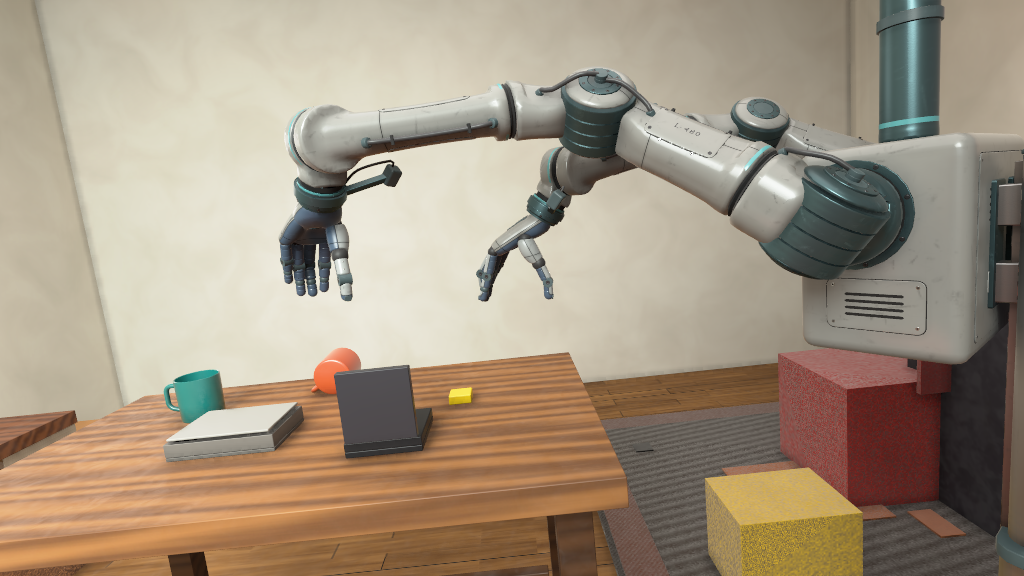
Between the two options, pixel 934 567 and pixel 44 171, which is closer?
pixel 934 567

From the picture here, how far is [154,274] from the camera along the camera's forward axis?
10.995 ft

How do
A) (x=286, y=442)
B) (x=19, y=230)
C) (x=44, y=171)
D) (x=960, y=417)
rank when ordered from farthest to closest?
(x=44, y=171), (x=19, y=230), (x=960, y=417), (x=286, y=442)

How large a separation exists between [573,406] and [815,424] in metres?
1.39

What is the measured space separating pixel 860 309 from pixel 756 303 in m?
3.08

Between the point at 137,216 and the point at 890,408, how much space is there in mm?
4052

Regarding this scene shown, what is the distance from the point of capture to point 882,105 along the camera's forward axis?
650 millimetres

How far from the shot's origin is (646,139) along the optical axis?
0.60 meters

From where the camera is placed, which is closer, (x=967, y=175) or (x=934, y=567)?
(x=967, y=175)

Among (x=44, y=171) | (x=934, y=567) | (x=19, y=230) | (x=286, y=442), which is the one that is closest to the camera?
(x=286, y=442)

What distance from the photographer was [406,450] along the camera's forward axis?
934 mm

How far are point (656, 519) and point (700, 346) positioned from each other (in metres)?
1.81

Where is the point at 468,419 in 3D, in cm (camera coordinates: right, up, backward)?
(-8.8, -26.7, -105.8)

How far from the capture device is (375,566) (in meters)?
1.84

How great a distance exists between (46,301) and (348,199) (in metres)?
1.77

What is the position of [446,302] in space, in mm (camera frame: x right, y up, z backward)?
(-428, -95, -3408)

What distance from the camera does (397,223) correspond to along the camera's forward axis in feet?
10.92

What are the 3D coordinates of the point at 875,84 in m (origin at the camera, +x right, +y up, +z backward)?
(2.119, 1.186, -3.040)

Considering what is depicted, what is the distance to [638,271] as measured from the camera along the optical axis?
3.40m

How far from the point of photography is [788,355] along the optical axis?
2165mm

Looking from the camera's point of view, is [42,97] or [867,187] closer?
[867,187]

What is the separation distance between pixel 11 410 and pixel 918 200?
378.9cm

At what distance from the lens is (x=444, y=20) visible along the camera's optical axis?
315.7cm
